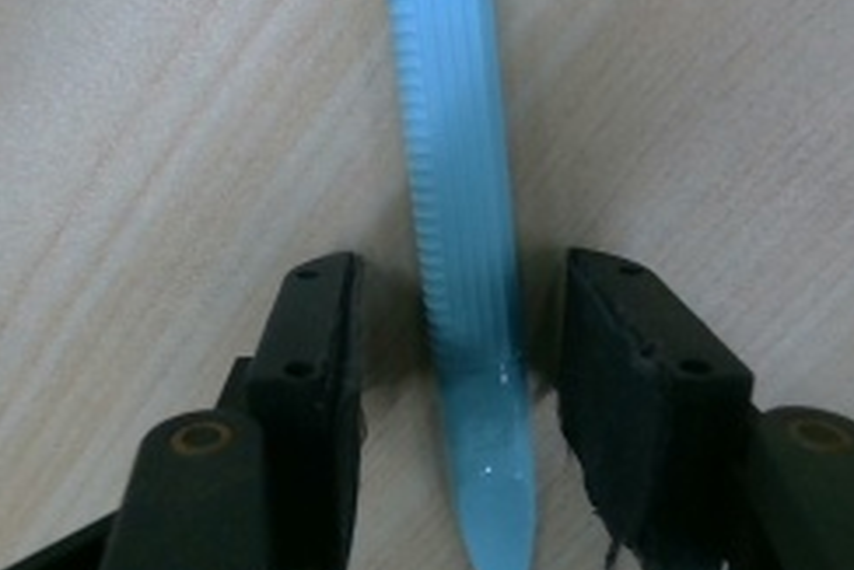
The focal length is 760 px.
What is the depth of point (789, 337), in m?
0.111
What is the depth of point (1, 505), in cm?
12.6
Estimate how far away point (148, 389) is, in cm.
11.8
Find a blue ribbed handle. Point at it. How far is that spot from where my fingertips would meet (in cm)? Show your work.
Where the fingertips would meet: at (467, 309), depth ≈ 11.4 cm
Blue ribbed handle: at (488, 361), depth ≈ 10.9 cm
Ahead = object depth − fingertip depth = 10.9 − 11.4 = -0.5 cm
Right of the fingertips ≈ 0.3 cm
Down from the fingertips ≈ 0.7 cm
Distance = √(ahead² + right² + down²) = √((-0.5)² + 0.3² + 0.7²) = 0.9 cm
